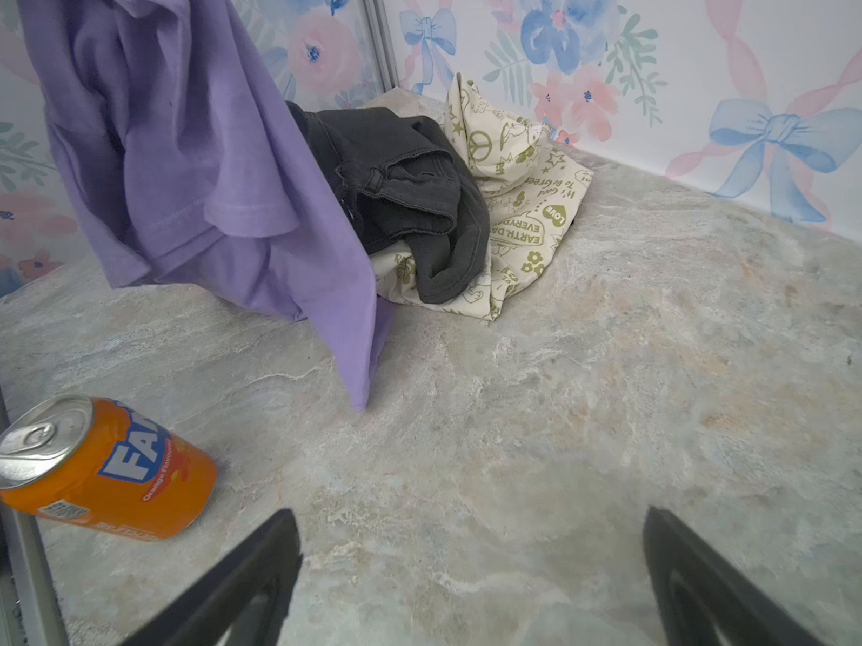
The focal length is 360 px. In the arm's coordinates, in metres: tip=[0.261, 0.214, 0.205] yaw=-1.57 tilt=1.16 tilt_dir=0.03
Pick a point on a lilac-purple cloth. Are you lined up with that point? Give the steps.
Lilac-purple cloth: at (202, 196)
Spot straight below the gripper: (488, 598)
Gap right in the picture ≈ -0.198 m
Gap up in the picture ≈ 0.217 m
Picture right, in the arm's axes = (cos(yaw), sin(yaw)) = (cos(-1.57), sin(-1.57)) = (0.001, -1.000)
Picture up, in the arm's axes = (-sin(yaw), cos(yaw)) = (1.000, 0.001)
Move = gap right × picture right + gap up × picture up = -0.198 × (0.001, -1.000) + 0.217 × (1.000, 0.001) = (0.217, 0.198) m
Goal = tip + move = (0.261, 0.214) + (0.217, 0.198) = (0.478, 0.412) m
Distance to move = √(0.217² + 0.198²) = 0.294 m
Lined up (within 0.02 m)? 0.294 ≥ 0.02, so no
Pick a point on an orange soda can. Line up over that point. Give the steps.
Orange soda can: at (84, 464)
Spot straight below the gripper: (488, 598)
Gap right in the picture ≈ -0.226 m
Gap up in the picture ≈ 0.054 m
Picture right, in the arm's axes = (cos(yaw), sin(yaw)) = (cos(-1.57), sin(-1.57)) = (0.001, -1.000)
Picture up, in the arm's axes = (-sin(yaw), cos(yaw)) = (1.000, 0.001)
Move = gap right × picture right + gap up × picture up = -0.226 × (0.001, -1.000) + 0.054 × (1.000, 0.001) = (0.054, 0.226) m
Goal = tip + move = (0.261, 0.214) + (0.054, 0.226) = (0.315, 0.440) m
Distance to move = √(0.054² + 0.226²) = 0.232 m
Lined up before the move (within 0.02 m)? 0.232 ≥ 0.02, so no
